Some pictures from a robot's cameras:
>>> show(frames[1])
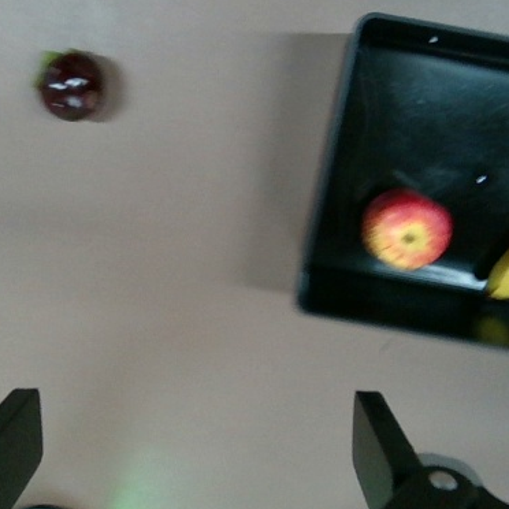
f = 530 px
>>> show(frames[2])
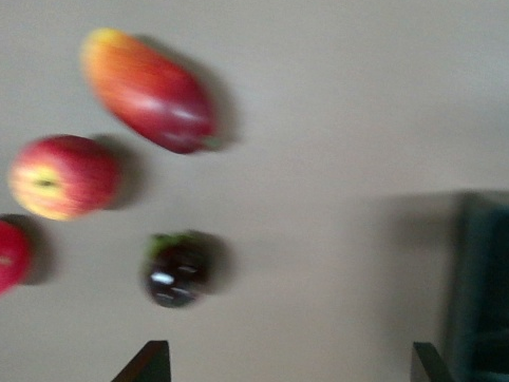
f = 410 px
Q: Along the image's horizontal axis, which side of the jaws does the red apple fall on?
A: Left
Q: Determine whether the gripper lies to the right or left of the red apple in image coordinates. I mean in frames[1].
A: Left
